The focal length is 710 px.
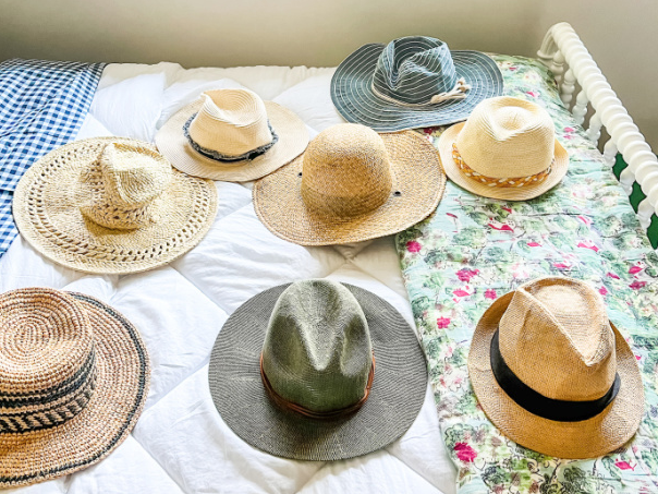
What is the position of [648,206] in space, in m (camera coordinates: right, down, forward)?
(0.65, -0.08, 1.48)

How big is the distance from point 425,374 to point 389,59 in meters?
0.88

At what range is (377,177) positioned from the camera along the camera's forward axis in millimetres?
1498

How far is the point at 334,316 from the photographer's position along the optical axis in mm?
1207

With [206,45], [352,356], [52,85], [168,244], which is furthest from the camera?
[206,45]

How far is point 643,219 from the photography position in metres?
1.49

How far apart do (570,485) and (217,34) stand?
5.18 ft

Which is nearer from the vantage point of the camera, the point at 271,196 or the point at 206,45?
the point at 271,196

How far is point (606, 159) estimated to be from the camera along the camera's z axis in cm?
166

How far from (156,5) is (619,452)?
5.45 ft

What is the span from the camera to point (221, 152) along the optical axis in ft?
5.41

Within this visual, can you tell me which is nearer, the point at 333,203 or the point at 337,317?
the point at 337,317

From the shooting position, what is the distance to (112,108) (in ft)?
5.83

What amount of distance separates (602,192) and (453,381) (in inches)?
23.7

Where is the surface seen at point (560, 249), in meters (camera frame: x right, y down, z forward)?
(0.46, 0.00, 1.44)

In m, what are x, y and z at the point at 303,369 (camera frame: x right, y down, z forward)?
(-0.04, 0.20, 1.16)

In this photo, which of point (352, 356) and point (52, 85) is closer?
point (352, 356)

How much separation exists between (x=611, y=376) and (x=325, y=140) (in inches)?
28.1

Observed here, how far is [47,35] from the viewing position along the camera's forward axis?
6.89ft

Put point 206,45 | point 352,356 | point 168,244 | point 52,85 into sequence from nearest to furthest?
1. point 352,356
2. point 168,244
3. point 52,85
4. point 206,45

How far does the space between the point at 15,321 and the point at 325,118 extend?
2.99 ft

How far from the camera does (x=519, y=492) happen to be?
1086 millimetres

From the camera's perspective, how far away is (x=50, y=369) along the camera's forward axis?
1.13 m
